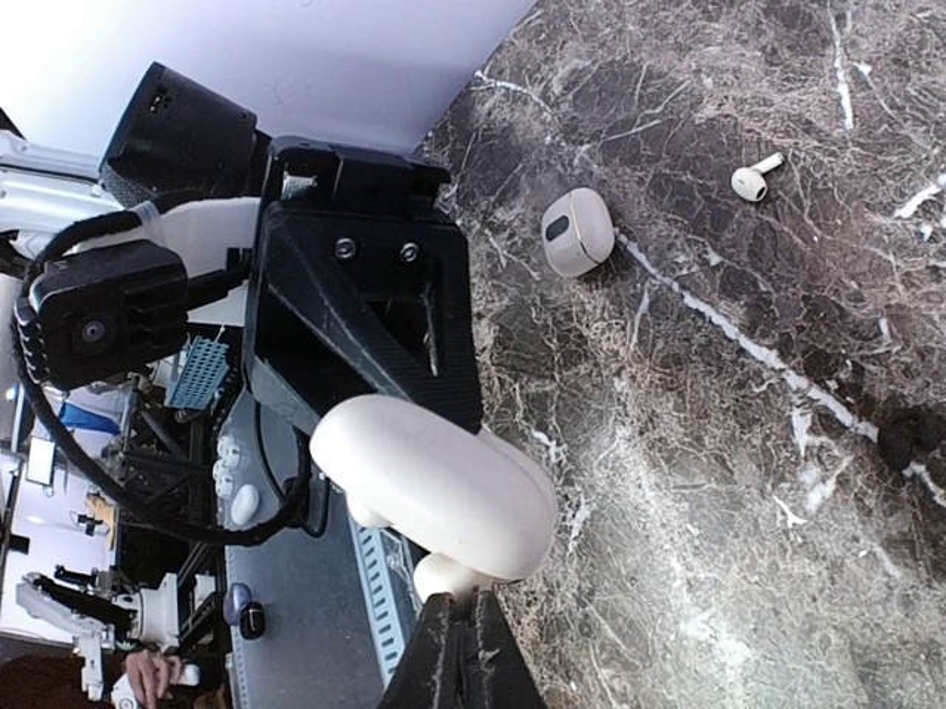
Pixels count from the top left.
[INFO] lateral correction for the earbud at 750,185 (centimeters): 14 to the right
[INFO] EE vertical move in image to aim at the earbud at 750,185: up
